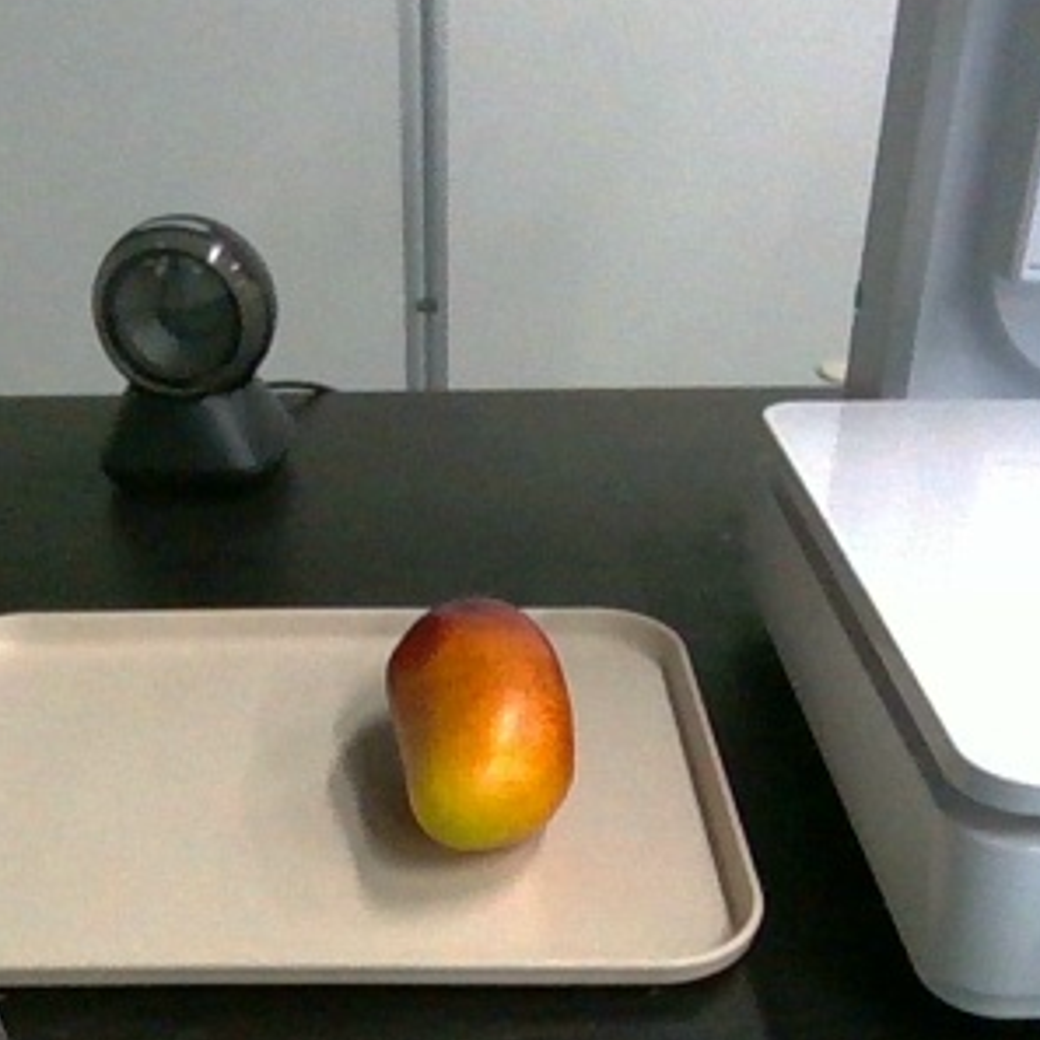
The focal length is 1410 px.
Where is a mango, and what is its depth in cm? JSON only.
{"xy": [484, 723], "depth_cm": 44.2}
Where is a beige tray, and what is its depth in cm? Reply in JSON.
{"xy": [103, 828], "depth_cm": 47.9}
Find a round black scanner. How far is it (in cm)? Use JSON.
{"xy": [194, 351], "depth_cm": 71.9}
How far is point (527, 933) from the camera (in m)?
0.430
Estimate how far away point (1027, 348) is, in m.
0.631
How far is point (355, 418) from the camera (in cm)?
83.0
